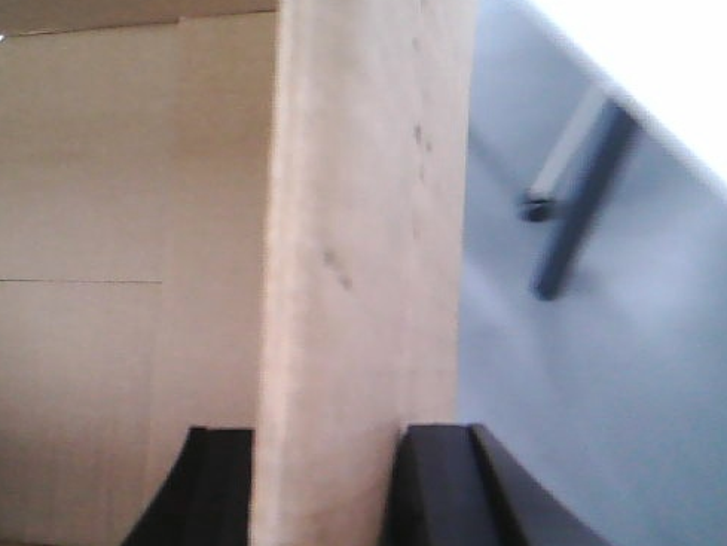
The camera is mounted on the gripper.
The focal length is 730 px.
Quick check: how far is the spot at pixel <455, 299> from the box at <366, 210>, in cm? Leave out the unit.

12.3

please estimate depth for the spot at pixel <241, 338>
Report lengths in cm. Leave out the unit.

36.1

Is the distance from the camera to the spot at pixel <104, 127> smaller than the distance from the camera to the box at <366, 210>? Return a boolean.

False

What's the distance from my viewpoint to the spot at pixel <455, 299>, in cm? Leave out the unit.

22.3

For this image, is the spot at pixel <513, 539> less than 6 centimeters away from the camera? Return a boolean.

False

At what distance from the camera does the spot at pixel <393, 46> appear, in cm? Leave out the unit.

11.7

